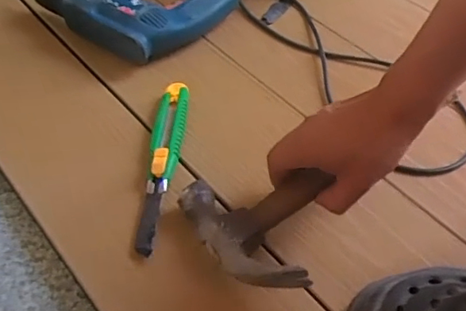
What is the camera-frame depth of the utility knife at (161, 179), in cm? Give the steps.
Edge pixels: (178, 82), (143, 257)
Physical size across the view: about 19.1 cm
Size in pixels = sqrt((178 - 143)^2 + (257 - 82)^2) = 178 px
Focal length: about 530 px
Depth = focal length * physical size / size in pixels = 530 * 19.1 / 178 = 56.9 cm
